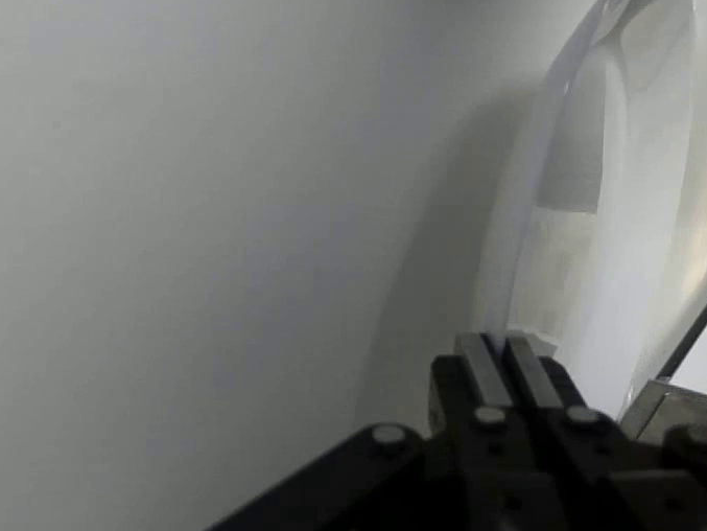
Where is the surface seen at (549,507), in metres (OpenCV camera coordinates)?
(0.026, 0.032, 0.093)

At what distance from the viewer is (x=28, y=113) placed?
106mm

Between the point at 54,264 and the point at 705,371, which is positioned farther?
the point at 705,371

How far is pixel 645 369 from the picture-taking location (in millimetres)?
435

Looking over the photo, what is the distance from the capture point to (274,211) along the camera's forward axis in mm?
150

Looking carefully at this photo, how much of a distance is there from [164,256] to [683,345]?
1.527 ft

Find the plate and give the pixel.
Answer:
[640, 204]

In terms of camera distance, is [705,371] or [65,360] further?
[705,371]

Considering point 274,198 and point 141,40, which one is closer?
point 141,40

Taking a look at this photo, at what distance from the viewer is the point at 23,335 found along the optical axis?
0.111 m

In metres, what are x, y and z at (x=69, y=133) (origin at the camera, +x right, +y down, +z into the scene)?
(-0.044, -0.020, 0.111)

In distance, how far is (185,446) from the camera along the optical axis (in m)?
0.143

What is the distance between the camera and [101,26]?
0.368 feet

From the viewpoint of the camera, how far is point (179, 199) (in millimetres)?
130

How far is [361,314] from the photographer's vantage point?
18.3cm

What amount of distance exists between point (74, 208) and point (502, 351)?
97mm

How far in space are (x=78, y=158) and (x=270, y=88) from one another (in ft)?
0.145
